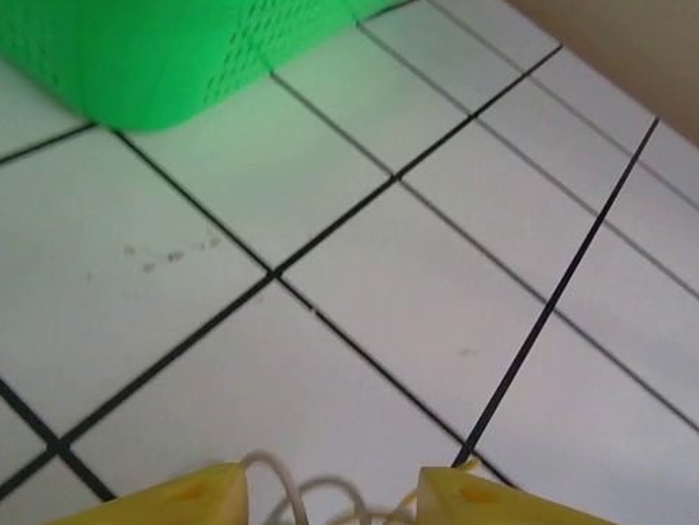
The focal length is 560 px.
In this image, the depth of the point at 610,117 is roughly 17.5 in.
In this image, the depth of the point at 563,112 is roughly 16.4 in.
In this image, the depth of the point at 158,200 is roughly 8.8 in.
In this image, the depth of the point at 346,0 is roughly 11.6 in.
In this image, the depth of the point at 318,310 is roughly 8.7 in.
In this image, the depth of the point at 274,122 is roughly 11.0 in.
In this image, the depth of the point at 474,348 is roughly 9.6 in.
